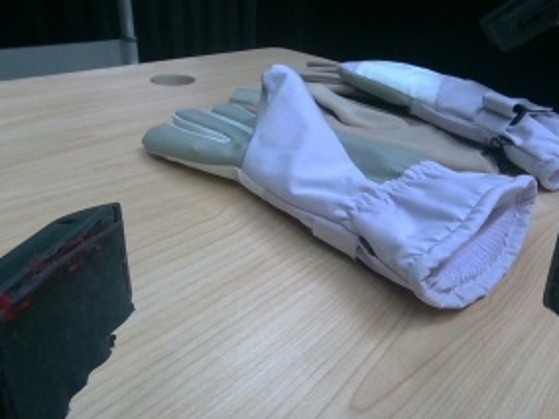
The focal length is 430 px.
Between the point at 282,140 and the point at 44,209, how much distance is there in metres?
0.138

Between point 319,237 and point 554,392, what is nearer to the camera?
point 554,392

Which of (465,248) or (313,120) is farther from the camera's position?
(313,120)

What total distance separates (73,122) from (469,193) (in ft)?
1.021

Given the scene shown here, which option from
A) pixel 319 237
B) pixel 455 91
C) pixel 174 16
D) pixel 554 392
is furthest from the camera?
pixel 174 16

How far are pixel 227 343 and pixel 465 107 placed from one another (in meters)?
0.273

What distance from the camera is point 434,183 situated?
20.1 cm

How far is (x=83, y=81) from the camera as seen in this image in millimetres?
461

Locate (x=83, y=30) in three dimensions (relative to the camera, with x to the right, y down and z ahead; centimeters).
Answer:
(-47.2, -43.3, 104.5)

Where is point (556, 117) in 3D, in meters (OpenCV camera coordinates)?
(0.212, -0.071, 0.316)

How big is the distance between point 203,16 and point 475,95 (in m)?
0.947

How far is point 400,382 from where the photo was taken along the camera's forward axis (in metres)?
0.155

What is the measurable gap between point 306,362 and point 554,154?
236 mm

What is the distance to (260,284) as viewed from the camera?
0.198 m

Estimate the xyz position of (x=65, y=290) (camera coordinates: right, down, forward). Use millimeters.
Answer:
(-33, 13, 68)

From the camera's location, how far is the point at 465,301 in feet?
0.592

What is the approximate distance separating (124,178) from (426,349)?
20.8cm

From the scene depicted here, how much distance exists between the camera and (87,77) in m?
0.472

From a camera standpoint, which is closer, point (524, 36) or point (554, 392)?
point (554, 392)

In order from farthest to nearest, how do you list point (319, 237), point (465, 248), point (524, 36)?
point (524, 36) → point (319, 237) → point (465, 248)

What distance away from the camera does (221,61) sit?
0.581m

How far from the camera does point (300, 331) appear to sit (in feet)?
0.570

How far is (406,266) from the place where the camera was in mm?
169
